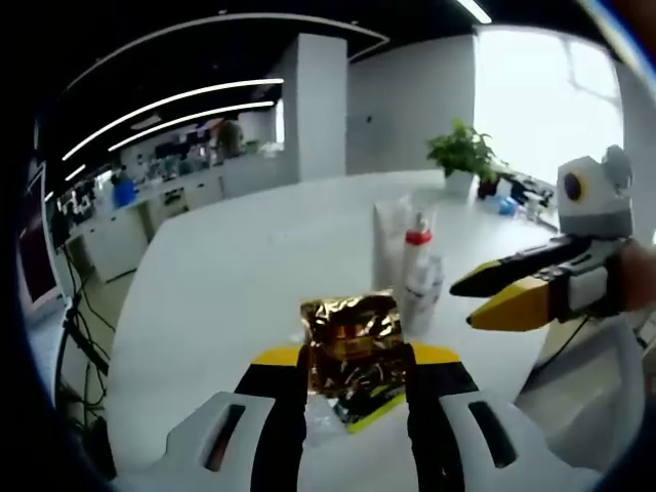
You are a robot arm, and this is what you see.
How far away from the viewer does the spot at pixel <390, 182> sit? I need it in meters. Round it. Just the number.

1.1

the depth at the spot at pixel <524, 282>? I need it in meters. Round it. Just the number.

0.1

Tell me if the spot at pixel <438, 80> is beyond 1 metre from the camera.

Yes.

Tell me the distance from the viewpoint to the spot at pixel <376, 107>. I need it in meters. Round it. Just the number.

2.6

